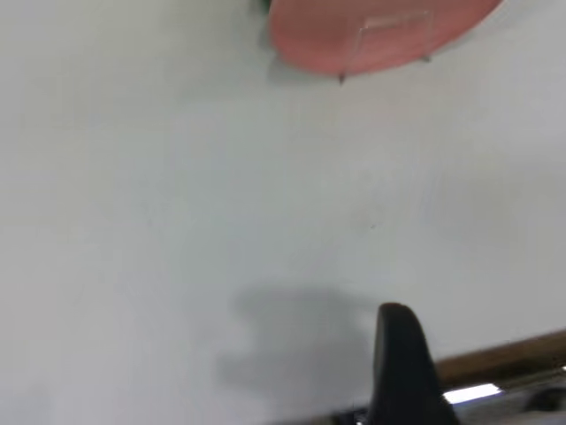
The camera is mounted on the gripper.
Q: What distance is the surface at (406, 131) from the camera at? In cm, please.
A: ~53 cm
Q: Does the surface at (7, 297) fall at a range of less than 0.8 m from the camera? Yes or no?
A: yes
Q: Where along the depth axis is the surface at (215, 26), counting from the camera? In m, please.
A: ~0.56 m
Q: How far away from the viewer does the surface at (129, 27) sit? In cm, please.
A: ~56 cm
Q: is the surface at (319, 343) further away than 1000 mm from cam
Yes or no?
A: no
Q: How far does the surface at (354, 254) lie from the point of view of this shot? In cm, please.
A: ~51 cm
